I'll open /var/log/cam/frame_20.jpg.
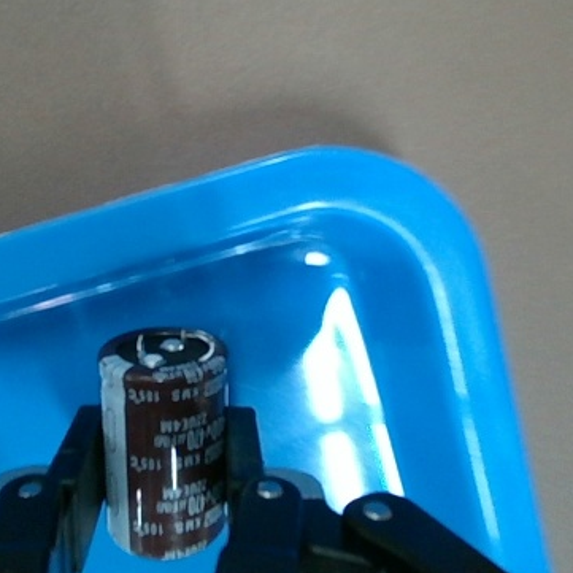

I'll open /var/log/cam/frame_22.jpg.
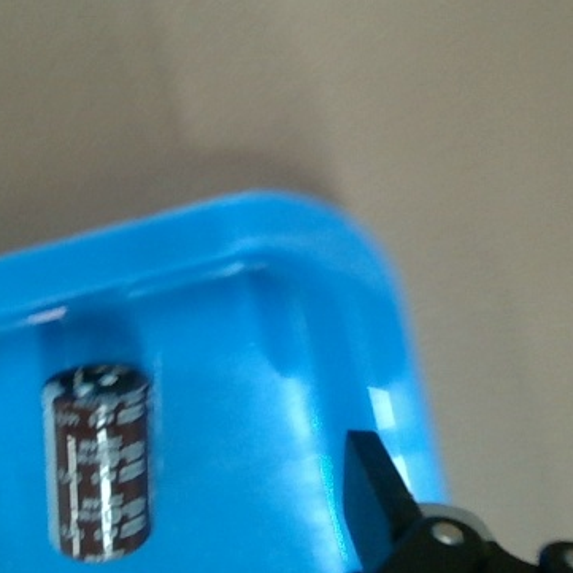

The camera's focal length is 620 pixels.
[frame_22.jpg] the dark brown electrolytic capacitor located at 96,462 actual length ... 5.3 centimeters
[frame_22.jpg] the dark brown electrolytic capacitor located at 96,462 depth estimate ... 15.7 centimeters
